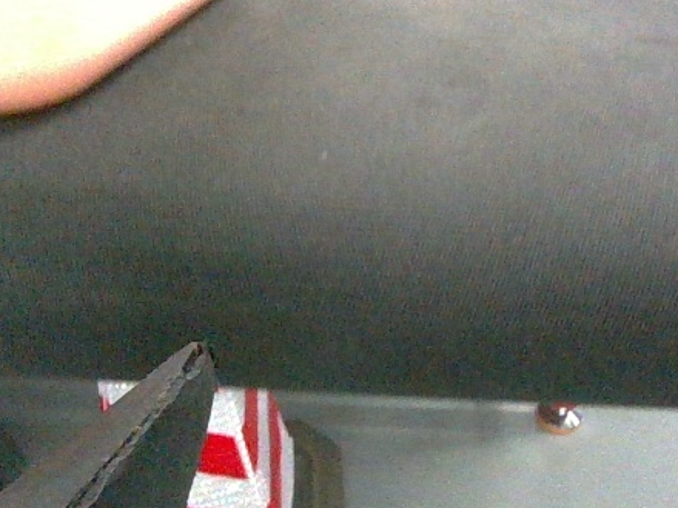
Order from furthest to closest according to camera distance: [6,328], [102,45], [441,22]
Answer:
[441,22]
[102,45]
[6,328]

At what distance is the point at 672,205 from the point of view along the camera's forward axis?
0.646ft

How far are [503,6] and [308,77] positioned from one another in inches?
7.89

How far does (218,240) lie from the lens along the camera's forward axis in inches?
8.34

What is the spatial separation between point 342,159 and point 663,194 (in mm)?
115

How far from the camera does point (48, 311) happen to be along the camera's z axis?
9.06 inches

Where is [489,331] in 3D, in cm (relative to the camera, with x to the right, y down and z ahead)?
(4.9, 2.5, 19.9)

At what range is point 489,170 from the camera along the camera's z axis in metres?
0.22

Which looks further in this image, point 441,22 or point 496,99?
point 441,22

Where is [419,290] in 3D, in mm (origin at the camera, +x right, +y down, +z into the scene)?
(27, 12, 200)

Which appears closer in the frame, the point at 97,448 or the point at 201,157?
the point at 97,448

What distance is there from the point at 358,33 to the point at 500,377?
0.807 ft

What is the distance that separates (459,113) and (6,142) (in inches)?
7.20

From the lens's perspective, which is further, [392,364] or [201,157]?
[201,157]

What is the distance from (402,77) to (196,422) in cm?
23.9

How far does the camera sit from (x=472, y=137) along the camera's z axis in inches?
9.51

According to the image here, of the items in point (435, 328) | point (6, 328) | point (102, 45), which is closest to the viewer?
point (435, 328)

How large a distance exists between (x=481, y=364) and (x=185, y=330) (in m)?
0.10

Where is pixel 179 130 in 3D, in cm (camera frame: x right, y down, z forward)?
(-6.5, -5.1, 25.8)

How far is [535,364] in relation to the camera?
7.97 inches

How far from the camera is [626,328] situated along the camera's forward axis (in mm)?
192

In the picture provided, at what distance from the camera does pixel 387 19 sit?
1.317ft

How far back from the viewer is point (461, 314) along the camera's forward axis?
19.9 centimetres
